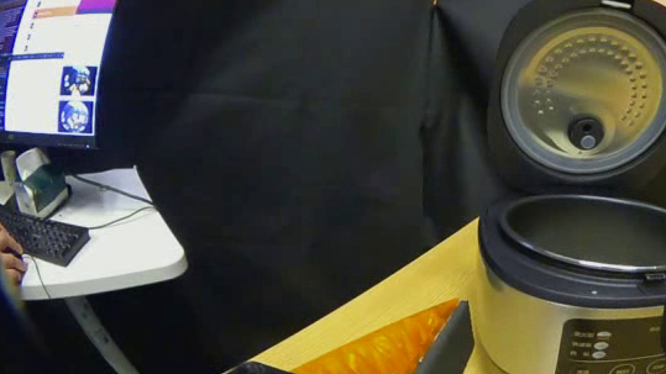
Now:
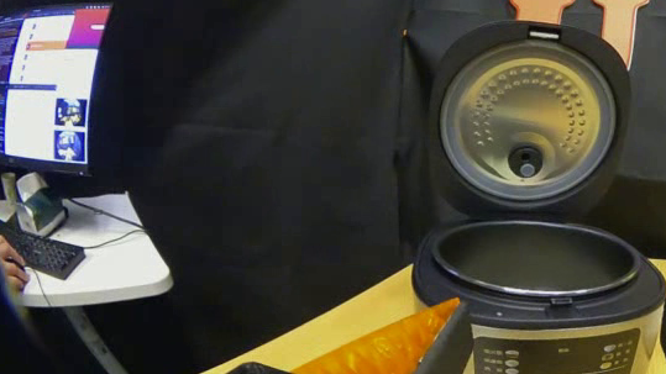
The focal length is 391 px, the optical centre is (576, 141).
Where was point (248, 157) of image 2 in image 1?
[267, 129]
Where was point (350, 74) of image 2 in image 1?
[377, 45]
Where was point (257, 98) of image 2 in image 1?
[278, 67]
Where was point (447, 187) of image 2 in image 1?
[500, 158]
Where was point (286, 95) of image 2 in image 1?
[309, 65]
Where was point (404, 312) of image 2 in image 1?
[445, 292]
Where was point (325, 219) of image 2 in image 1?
[346, 194]
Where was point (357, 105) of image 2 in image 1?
[384, 77]
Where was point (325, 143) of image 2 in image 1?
[349, 115]
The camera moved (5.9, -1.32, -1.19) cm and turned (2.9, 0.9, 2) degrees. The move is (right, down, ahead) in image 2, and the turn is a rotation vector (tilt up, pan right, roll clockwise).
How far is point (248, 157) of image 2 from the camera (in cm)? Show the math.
Match in image 1: (267, 129)
Lens distortion: too large to triangulate
Depth by eye ≈ 62.4 cm
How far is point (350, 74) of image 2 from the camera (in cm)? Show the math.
Match in image 1: (377, 45)
Lens distortion: too large to triangulate
Depth by eye ≈ 77.6 cm
